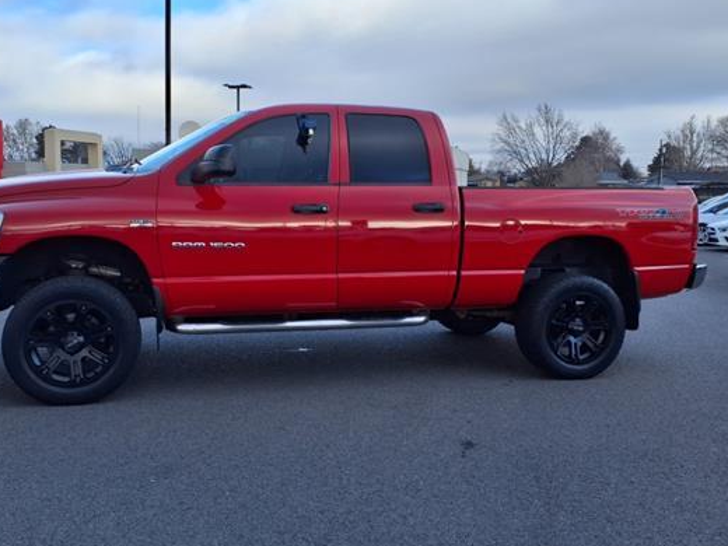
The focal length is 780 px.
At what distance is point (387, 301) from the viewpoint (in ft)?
18.9

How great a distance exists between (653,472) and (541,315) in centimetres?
197

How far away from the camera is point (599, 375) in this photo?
626 centimetres

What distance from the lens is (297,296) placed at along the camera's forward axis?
5552 millimetres

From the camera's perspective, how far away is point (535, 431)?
15.8 feet

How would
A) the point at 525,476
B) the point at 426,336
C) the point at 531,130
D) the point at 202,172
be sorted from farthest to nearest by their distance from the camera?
the point at 531,130 → the point at 426,336 → the point at 202,172 → the point at 525,476

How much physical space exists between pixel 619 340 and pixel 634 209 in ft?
3.39

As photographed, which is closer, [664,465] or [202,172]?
[664,465]

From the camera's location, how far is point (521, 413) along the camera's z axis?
5.20 metres

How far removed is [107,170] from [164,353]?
1694mm

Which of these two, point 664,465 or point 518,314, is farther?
point 518,314

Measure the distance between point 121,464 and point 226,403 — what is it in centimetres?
122

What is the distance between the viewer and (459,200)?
583cm

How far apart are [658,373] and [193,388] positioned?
145 inches

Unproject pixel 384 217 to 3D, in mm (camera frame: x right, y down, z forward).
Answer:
(146, -400, 5617)

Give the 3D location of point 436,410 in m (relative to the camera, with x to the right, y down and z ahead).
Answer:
(0.48, 0.92, 5.25)

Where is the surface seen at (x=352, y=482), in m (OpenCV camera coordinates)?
(-0.06, 1.06, 3.99)

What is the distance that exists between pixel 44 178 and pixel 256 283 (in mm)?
1645

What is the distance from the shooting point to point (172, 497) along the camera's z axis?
149 inches

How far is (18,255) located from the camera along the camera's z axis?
17.3ft

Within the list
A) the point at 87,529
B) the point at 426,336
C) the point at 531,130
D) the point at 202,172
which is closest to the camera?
the point at 87,529

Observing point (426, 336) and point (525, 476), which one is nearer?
point (525, 476)

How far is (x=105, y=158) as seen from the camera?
6991 cm
